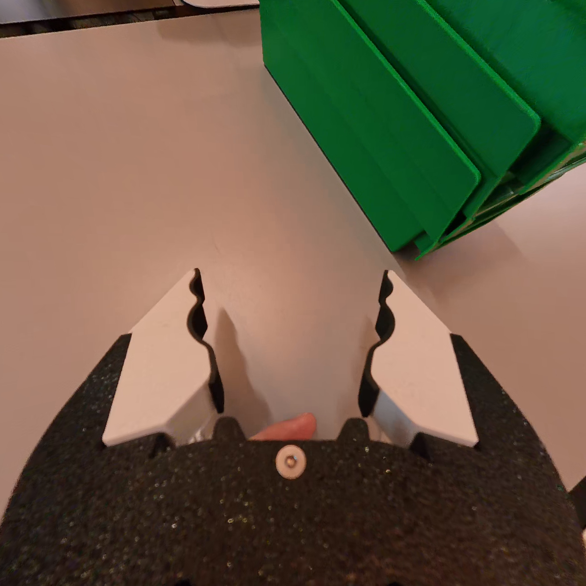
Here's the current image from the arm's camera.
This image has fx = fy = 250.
farther item, the table at 127,158 vs the spot at pixel 432,331: the table at 127,158
the spot at pixel 52,148 range from camera: 8.4 inches
the spot at pixel 314,276 depth (from camera): 8.2 inches
closer to camera (the spot at pixel 541,353 vs the spot at pixel 210,508): the spot at pixel 210,508
the spot at pixel 328,24 distance from viewpoint: 6.6 inches
viewer distance to the spot at pixel 542,61: 3.7 inches
